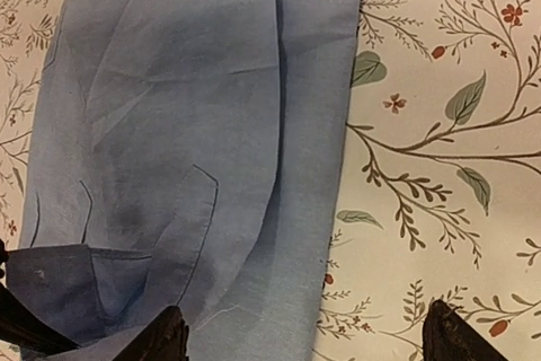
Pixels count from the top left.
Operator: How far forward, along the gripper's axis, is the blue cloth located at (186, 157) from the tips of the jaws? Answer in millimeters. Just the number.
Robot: 133
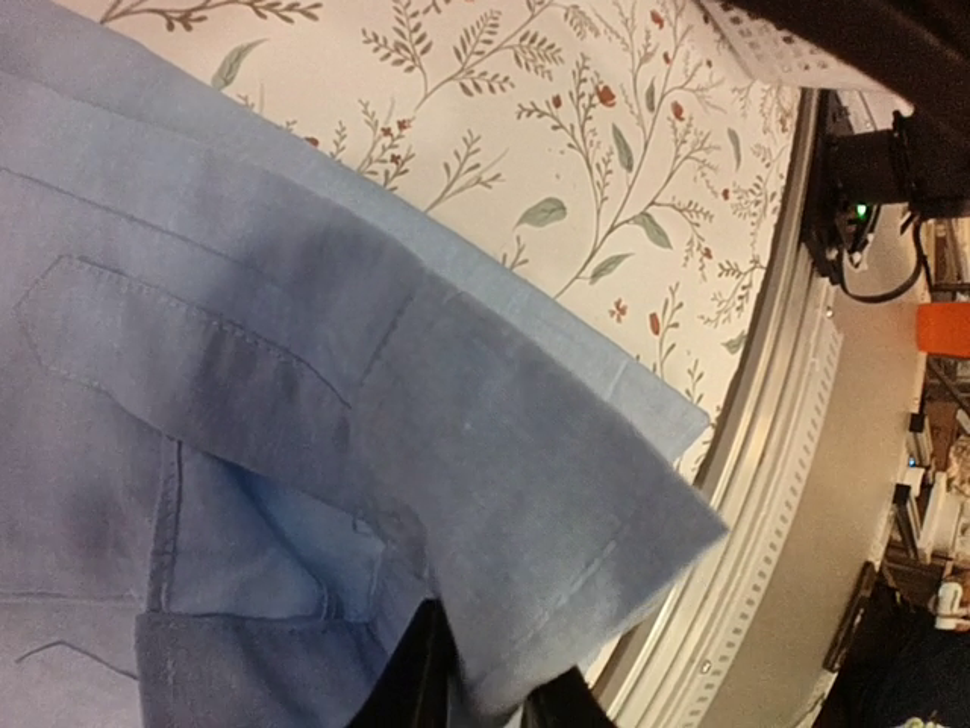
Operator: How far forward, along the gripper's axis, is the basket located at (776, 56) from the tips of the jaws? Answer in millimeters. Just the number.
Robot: 247
